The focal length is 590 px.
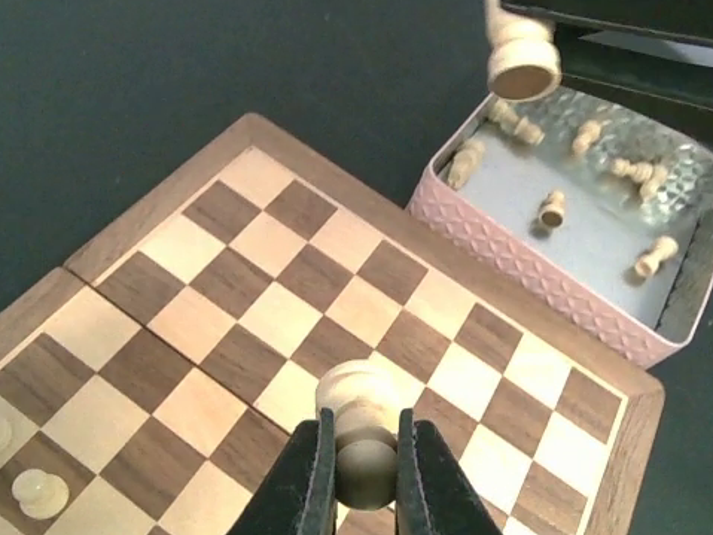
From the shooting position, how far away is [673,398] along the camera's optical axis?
1.120ft

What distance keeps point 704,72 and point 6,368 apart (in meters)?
0.270

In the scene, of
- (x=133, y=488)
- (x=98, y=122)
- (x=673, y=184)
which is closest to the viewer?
(x=133, y=488)

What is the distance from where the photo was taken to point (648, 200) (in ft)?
1.364

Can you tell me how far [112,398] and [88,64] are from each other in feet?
0.765

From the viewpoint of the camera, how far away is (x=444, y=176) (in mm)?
385

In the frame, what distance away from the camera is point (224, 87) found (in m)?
0.388

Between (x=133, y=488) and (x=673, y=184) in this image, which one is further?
(x=673, y=184)

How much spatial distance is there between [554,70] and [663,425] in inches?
10.82

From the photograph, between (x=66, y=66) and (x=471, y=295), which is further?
(x=66, y=66)

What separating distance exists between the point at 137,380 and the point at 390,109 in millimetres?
256

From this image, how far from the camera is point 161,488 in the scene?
23.7 centimetres

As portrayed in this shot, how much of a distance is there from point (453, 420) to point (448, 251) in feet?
0.318

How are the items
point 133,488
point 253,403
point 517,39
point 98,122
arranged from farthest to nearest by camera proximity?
point 98,122 → point 253,403 → point 133,488 → point 517,39

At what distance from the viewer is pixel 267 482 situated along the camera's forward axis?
0.070m

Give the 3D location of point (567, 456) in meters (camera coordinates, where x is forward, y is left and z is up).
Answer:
(0.283, -0.103, -0.092)

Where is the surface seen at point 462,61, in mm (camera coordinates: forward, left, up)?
(460, -85, 165)

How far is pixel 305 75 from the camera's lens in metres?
0.412

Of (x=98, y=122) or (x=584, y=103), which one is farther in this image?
(x=584, y=103)

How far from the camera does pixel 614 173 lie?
1.381ft

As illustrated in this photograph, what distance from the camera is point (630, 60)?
138mm

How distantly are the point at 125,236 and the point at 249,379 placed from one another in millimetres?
95

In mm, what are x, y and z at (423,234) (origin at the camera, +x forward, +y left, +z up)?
(331, -38, 19)
